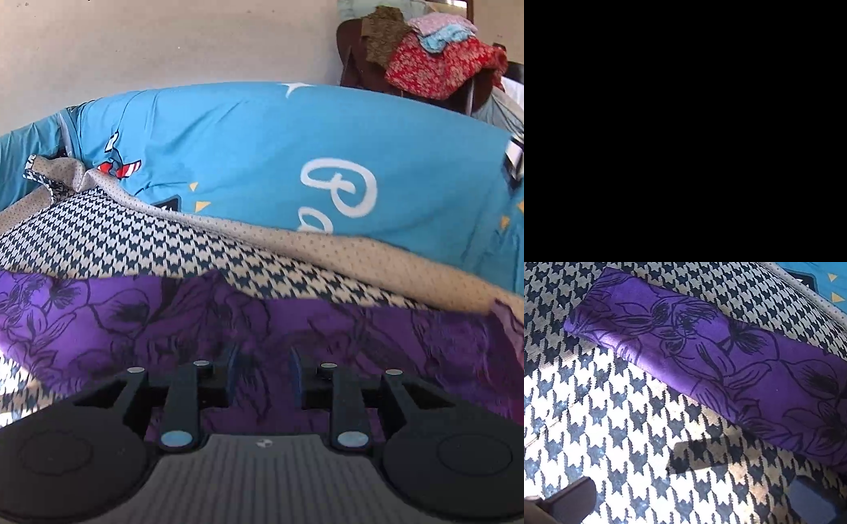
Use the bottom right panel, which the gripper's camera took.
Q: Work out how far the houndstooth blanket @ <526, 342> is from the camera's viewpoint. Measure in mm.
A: Approximately 236 millimetres
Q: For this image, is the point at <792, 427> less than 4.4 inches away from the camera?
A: Nope
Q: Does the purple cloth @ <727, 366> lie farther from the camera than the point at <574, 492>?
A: Yep
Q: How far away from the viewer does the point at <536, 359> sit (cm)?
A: Approximately 23.1 centimetres
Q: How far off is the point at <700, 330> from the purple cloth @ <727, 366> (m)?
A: Approximately 0.045 metres
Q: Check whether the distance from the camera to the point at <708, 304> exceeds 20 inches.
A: Nope
